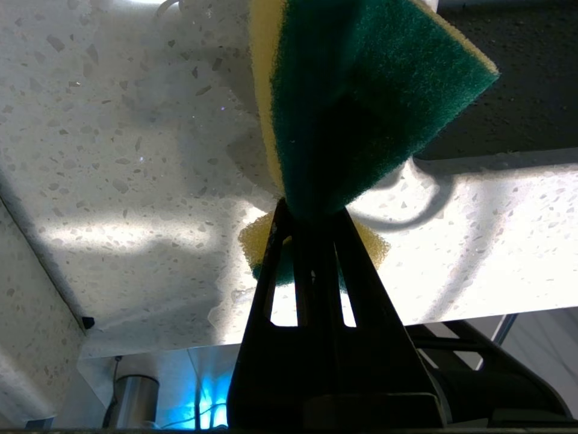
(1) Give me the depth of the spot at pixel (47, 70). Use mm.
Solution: 117 mm.
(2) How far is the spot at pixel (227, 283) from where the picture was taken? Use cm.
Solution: 18 cm.
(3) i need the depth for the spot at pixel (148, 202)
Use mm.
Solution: 150 mm.
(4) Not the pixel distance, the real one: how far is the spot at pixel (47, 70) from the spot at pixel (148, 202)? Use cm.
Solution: 5 cm.
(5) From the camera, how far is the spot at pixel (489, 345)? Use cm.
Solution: 54 cm.
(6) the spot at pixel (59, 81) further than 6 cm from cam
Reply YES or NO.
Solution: YES.
